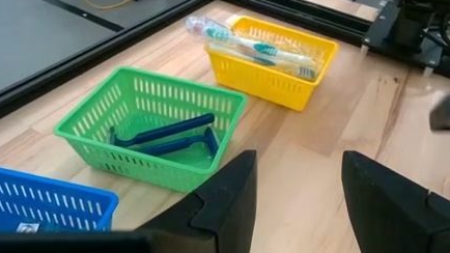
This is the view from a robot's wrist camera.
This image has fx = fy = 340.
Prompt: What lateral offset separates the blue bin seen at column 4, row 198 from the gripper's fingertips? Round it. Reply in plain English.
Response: Lining my fingers up with the blue bin seen at column 4, row 198 takes a sideways move of 23 centimetres to the left.

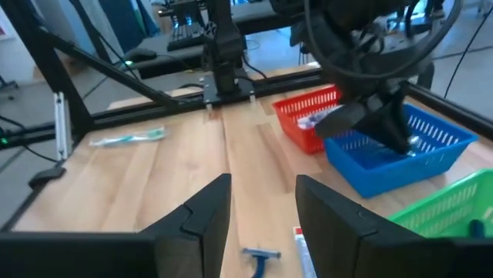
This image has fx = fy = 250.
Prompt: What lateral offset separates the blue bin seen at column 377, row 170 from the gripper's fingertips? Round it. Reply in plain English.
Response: Lining my fingers up with the blue bin seen at column 377, row 170 takes a sideways move of 14 centimetres to the right.

